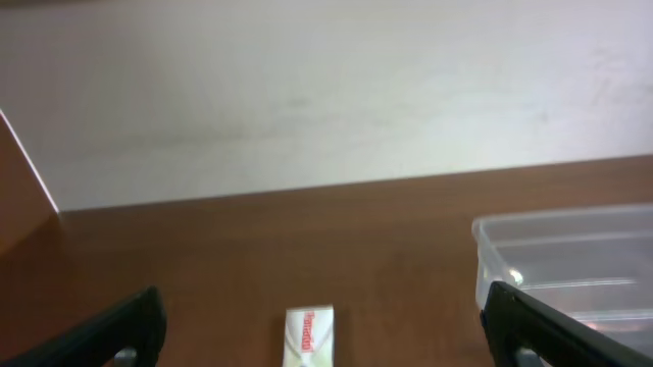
how far ahead of the gripper tips is the container at pixel (x=572, y=254) along its axis
Give it in millimetres.
225

Where's the container at pixel (x=572, y=254) relative to the claw, left or right?
right

